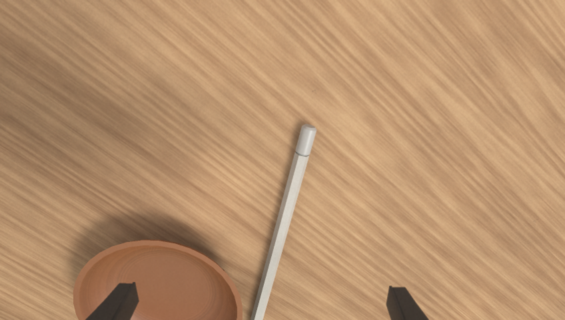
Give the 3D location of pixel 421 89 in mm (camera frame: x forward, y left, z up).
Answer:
(169, -65, 33)

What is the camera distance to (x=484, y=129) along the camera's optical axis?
0.18 meters

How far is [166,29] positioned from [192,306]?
155mm

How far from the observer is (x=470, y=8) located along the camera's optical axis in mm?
156

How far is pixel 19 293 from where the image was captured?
21.4cm

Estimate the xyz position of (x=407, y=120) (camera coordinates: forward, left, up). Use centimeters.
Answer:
(17.5, -6.1, 1.9)

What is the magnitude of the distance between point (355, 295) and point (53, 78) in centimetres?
19.8

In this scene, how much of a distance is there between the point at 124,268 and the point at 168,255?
2.7cm

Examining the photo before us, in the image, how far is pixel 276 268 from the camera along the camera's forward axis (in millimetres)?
202

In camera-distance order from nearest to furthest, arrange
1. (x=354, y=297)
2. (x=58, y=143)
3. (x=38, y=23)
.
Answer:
(x=38, y=23)
(x=58, y=143)
(x=354, y=297)

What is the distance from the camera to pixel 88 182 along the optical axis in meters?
0.19

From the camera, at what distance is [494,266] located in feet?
0.69

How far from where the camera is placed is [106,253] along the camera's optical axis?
180 millimetres

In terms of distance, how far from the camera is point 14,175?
0.18 metres

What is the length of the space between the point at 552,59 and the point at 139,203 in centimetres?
21.3

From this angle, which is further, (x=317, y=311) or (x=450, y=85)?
(x=317, y=311)
